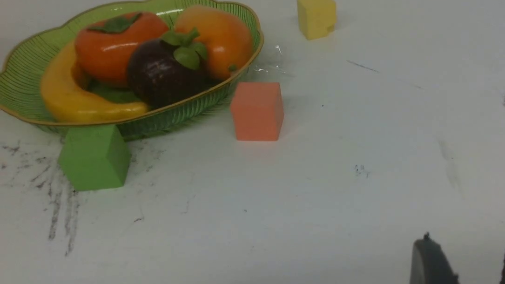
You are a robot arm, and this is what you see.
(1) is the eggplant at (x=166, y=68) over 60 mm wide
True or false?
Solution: true
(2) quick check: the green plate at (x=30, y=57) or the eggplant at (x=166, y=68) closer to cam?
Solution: the eggplant
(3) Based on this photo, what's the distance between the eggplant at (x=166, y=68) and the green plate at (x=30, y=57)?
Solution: about 16.6 cm
